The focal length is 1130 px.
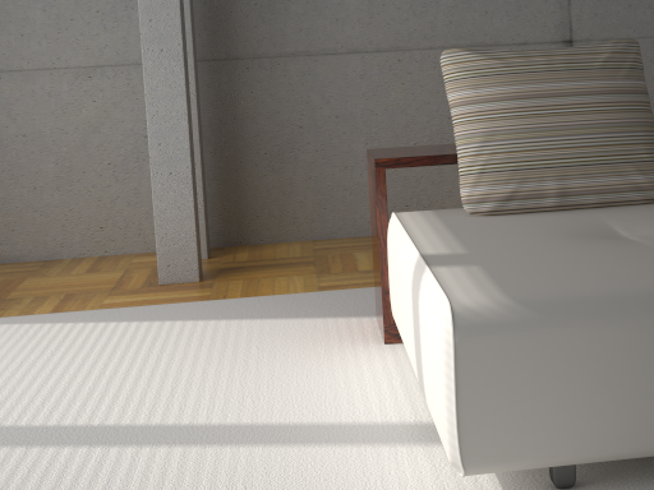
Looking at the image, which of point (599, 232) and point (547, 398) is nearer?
point (547, 398)

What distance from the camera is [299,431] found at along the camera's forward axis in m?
3.51

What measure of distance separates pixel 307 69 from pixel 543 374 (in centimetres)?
408

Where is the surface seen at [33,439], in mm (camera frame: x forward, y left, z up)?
(3651, 888, -587)

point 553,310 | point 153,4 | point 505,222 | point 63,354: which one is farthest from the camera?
point 153,4

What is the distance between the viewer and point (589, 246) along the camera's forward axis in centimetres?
333

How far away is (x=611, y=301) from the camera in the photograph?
2.76m

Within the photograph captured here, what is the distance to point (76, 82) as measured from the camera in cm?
653

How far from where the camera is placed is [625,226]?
365cm

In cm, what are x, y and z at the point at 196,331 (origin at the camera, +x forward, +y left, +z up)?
(482, 53, -35)

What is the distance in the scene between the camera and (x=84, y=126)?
6574mm

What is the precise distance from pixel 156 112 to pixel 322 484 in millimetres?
2961

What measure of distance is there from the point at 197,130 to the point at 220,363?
2220 millimetres

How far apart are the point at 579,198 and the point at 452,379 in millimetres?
1436

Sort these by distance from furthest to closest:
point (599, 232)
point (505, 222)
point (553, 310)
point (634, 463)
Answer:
point (505, 222) → point (599, 232) → point (634, 463) → point (553, 310)

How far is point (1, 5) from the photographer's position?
6440 millimetres

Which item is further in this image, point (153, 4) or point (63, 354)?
point (153, 4)

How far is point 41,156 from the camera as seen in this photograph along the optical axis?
21.6 ft

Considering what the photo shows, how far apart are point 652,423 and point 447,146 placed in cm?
199

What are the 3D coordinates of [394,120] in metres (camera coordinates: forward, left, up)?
(6.63, -0.39, 0.73)

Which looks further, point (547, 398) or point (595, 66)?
point (595, 66)

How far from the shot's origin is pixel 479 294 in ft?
9.31

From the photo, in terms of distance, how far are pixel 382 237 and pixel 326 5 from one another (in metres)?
2.58
